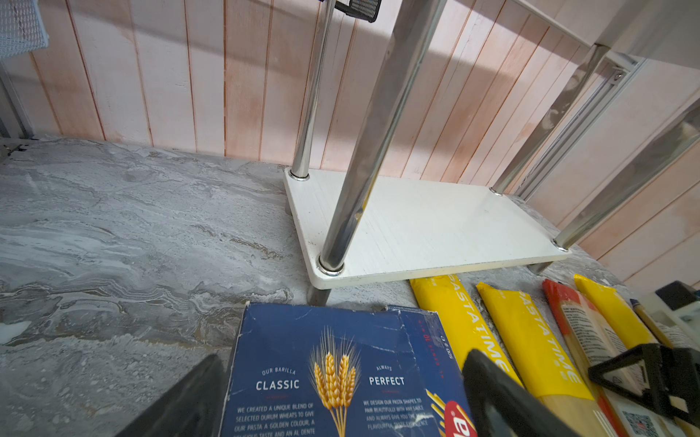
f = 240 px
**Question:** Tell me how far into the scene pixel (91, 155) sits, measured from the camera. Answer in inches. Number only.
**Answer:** 14

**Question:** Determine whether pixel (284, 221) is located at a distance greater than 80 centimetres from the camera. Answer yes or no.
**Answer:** no

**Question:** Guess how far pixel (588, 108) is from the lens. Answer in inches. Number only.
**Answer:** 25

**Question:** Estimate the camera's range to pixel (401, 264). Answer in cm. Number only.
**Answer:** 27

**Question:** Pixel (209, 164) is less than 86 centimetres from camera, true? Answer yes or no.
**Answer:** yes

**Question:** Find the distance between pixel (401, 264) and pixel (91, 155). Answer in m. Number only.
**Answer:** 0.46

